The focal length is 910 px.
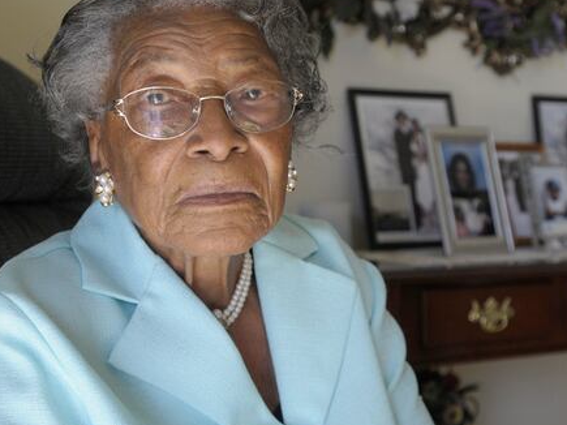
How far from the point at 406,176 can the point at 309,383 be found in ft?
3.63

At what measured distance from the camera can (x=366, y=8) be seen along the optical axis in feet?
7.27

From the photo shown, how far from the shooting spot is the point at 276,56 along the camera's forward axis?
4.09 ft

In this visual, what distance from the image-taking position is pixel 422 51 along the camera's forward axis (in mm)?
2340

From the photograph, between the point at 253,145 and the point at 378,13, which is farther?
the point at 378,13

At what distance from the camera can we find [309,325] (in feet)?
4.13

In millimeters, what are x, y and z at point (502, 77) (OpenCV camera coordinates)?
(602, -371, 2480)

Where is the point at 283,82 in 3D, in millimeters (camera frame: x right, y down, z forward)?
(0, -173, 1215)

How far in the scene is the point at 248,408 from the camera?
43.2 inches

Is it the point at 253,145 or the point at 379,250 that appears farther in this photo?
the point at 379,250

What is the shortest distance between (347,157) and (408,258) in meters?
0.38

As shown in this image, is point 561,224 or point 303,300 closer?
point 303,300

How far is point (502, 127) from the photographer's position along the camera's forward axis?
249 cm

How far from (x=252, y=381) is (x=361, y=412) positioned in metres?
0.18

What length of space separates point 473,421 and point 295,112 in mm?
1388

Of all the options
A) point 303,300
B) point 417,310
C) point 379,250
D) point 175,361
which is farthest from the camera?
point 379,250

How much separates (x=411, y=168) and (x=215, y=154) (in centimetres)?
119

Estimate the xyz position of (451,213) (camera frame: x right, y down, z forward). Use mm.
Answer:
(395, 2, 2129)

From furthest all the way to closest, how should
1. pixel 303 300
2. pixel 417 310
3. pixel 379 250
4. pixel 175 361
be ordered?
pixel 379 250
pixel 417 310
pixel 303 300
pixel 175 361

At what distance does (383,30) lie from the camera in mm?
2248

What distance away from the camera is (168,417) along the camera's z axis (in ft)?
3.46

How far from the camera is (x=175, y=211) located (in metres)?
1.11

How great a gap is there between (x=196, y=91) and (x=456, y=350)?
0.98 m
